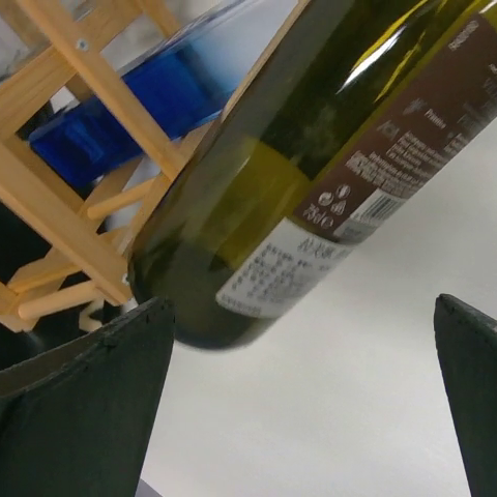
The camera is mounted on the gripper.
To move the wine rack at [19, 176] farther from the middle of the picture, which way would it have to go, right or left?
Left

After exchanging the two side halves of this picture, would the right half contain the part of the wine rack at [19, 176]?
Yes

